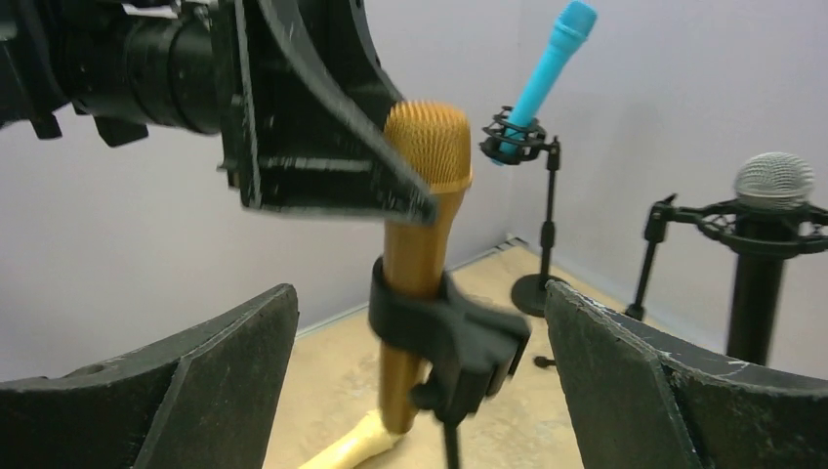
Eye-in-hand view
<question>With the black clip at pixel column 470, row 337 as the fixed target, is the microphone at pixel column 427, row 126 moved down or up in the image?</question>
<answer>down</answer>
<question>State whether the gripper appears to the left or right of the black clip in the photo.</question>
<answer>left</answer>
